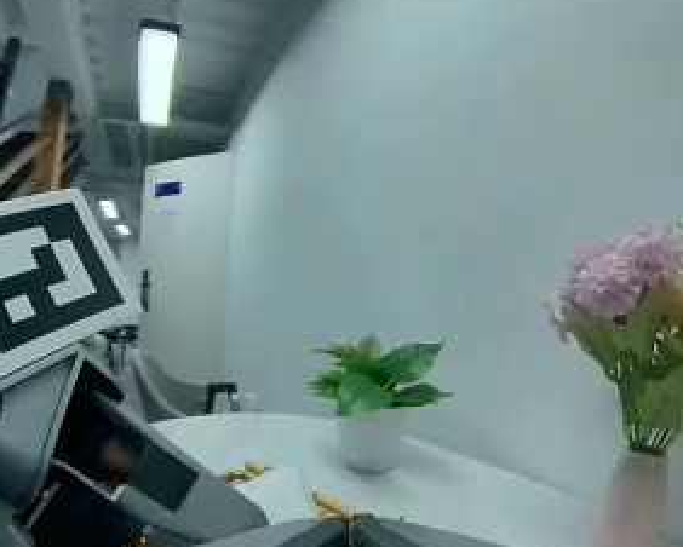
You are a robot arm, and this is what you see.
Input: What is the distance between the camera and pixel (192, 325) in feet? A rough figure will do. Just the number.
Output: 10
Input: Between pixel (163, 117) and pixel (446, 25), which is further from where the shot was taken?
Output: pixel (163, 117)
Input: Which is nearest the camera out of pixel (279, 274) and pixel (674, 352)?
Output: pixel (674, 352)
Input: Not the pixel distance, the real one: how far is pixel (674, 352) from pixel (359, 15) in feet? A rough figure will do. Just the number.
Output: 4
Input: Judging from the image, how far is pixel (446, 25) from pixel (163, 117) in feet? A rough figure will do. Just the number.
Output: 9
